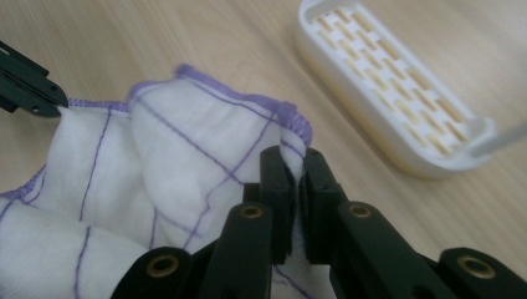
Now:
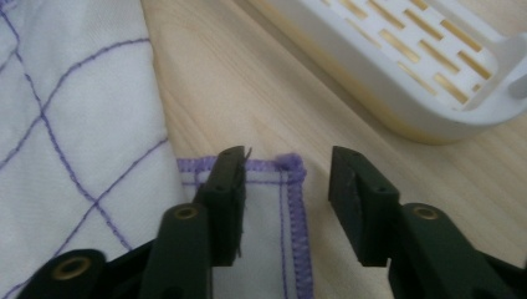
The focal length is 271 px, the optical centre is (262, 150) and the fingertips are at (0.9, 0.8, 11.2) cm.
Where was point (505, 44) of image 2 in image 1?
[474, 121]
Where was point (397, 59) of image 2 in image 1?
[403, 120]
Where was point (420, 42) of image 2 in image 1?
[421, 111]
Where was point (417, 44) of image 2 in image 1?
[418, 112]
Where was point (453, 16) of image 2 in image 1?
[444, 98]
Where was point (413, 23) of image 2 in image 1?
[417, 98]
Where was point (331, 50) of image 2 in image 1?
[362, 108]
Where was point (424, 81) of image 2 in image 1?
[419, 137]
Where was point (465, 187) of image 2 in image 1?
[440, 210]
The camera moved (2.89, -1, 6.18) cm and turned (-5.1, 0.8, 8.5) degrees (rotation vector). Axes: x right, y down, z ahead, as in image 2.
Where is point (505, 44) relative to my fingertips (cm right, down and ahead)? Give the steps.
In image 1: (474, 121)
Lens distortion: too large to triangulate
Depth ≈ 11.9 cm
Right of the camera = (x - centre x) * depth / focal length = (505 - 262) * 11.9 / 271 = 10.7 cm
Down from the camera = (y - centre y) * depth / focal length = (44 - 150) * 11.9 / 271 = -4.7 cm
Offset = (right, down, depth) - fingertips = (10.7, -4.7, 11.9) - (0.9, 0.8, 11.2) = (9.8, -5.5, 0.7) cm
Between the fingers? no
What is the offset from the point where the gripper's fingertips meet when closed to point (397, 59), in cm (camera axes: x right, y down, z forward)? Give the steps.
In image 1: (403, 120)
Lens distortion: small
Without the rotation = (403, 120) rotated by (5.1, -0.8, -8.5) degrees = (393, 75)
Shift in y = 75 - 59 = 16 px
Pixels from centre = 75 - 150 = -75 px
Depth = (focal length * move down - pixels from centre * move ahead) / shift = (271 * (-1) - (-75) * 6.18) / 16 = (-271 - (-463.5)) / 16 = 192.5 / 16 = 12.0 cm
Right of the camera = (x - centre x) * depth / focal length = (397 - 262) * 12.0 / 271 = 6.0 cm
Down from the camera = (y - centre y) * depth / focal length = (59 - 150) * 12.0 / 271 = -4.0 cm
Offset = (right, down, depth) - fingertips = (6.0, -4.0, 12.0) - (0.9, 0.8, 11.2) = (5.1, -4.8, 0.8) cm
Between the fingers? no
